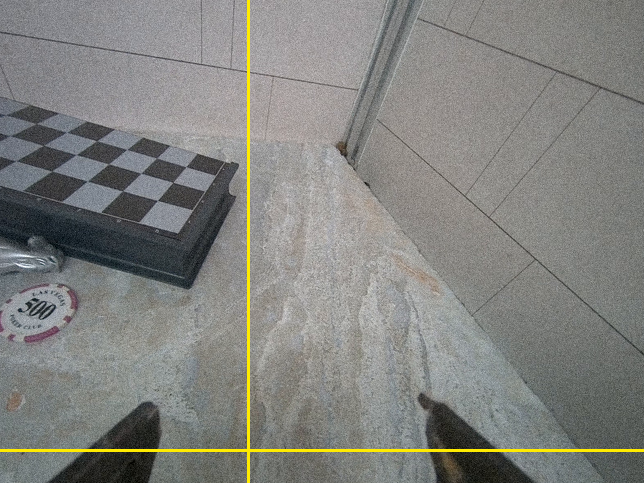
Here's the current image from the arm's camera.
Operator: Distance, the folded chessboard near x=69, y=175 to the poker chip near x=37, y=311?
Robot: 3.9in.
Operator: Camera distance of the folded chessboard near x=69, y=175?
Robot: 7.7in.
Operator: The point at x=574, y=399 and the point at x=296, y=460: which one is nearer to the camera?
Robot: The point at x=296, y=460.
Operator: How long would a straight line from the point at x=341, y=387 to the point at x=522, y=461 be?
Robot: 5.1in.
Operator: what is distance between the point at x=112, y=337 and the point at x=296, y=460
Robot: 5.3in.
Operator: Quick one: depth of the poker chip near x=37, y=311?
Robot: 6.0in.
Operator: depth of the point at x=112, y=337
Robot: 6.3in.
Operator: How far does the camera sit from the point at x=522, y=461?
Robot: 7.6in.
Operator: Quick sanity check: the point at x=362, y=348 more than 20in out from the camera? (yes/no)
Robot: No.
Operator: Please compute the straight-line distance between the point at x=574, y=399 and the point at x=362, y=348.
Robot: 8.3in.
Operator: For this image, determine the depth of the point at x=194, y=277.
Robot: 8.2in.
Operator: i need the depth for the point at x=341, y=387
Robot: 7.4in.
